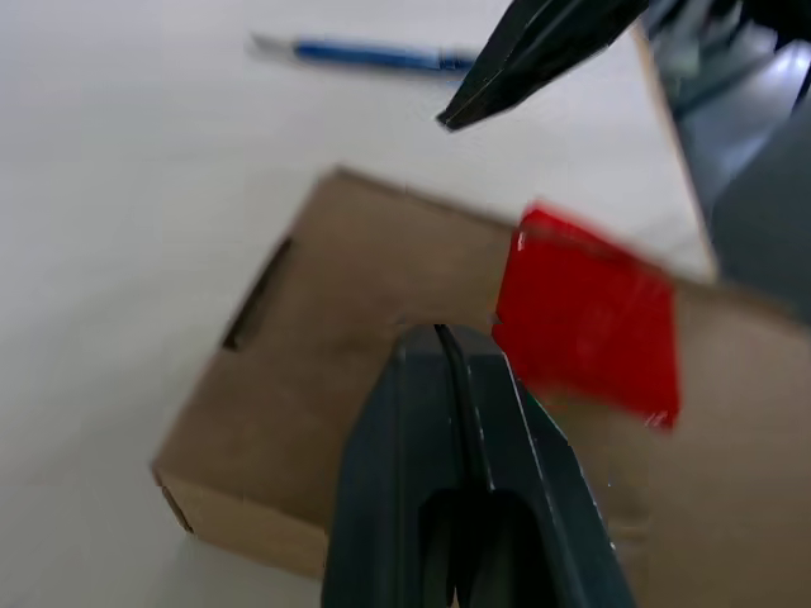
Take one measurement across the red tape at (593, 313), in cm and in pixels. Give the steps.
Real span ≈ 3.9 cm
Endpoints: (500, 286), (675, 338)
Span in the image = √((675 − 500)² + (338 − 286)²) = 183 px
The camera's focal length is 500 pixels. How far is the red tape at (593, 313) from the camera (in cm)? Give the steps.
Distance from the camera = focal length × real span ÷ span in the image = 500 × 3.9 ÷ 183 = 10.7 cm
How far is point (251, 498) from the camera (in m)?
0.077
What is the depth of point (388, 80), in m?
0.244
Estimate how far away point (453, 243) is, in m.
0.118
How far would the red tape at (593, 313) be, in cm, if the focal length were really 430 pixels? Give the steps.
Distance from the camera = focal length × real span ÷ span in the image = 430 × 3.9 ÷ 183 = 9.2 cm
